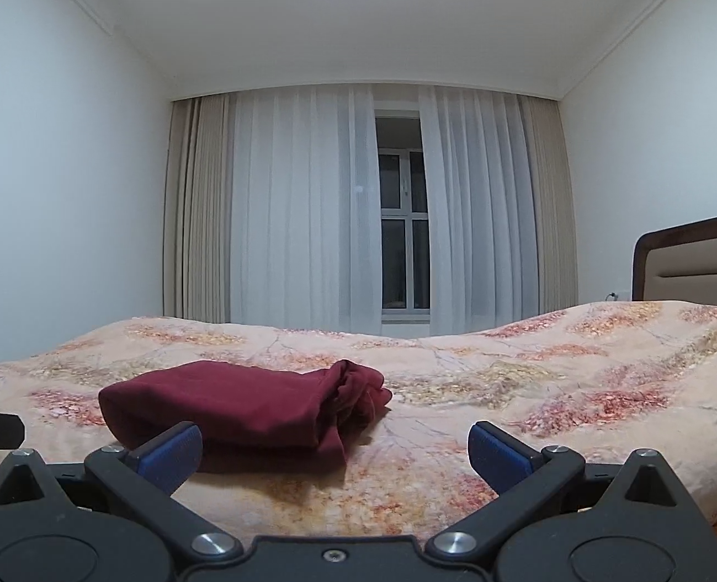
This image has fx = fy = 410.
**Question:** What's the camera depth reading for the spot at pixel (x=260, y=521) in m?
**Answer:** 0.22 m, roughly.

**Question:** Judge whether the spot at pixel (x=182, y=458) lies more than 0.2 m away from the camera.
**Answer:** no

**Question:** how far apart the spot at pixel (x=118, y=129) and the spot at pixel (x=182, y=458)
(Unit: m)
**Answer:** 2.81 m

**Question:** distance the spot at pixel (x=486, y=19) and the spot at pixel (x=474, y=25)
(Unit: m)
**Answer:** Estimated: 0.11 m.

**Question:** Can you tell how far the spot at pixel (x=486, y=19) is from the camera in m?
**Answer:** It's roughly 2.28 m from the lens.

**Question:** is the spot at pixel (x=324, y=234) behind the spot at pixel (x=56, y=492) depth-wise
**Answer:** yes

**Question:** What distance separates the spot at pixel (x=118, y=129) from the camera in m?
**Answer:** About 2.21 m.

**Question:** Depth estimate for the spot at pixel (x=474, y=25), please. (Unit: m)
**Answer:** That's 2.37 m.

